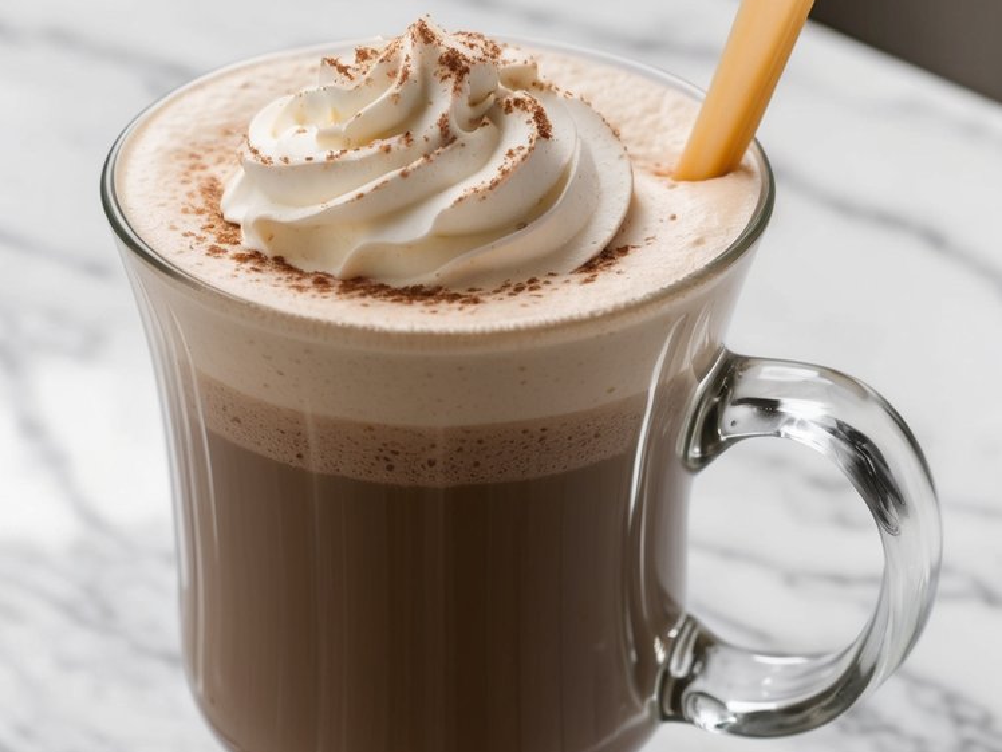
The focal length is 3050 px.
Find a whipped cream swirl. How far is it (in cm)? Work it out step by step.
Location: (430, 168)
Opposite edges: (241, 168), (630, 168)
Size in the image = 630 - 241 = 389 px
True size ~ 4.9 cm
Distance from the camera = focal length * true size / size in the image = 3050 * 4.9 / 389 = 38.4 cm
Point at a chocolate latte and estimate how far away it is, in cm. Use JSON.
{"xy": [427, 410], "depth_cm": 37.4}
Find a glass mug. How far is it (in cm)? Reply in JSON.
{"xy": [478, 626], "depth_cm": 39.5}
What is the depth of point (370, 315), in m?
0.368
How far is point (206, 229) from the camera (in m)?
0.391
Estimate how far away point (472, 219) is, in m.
0.380
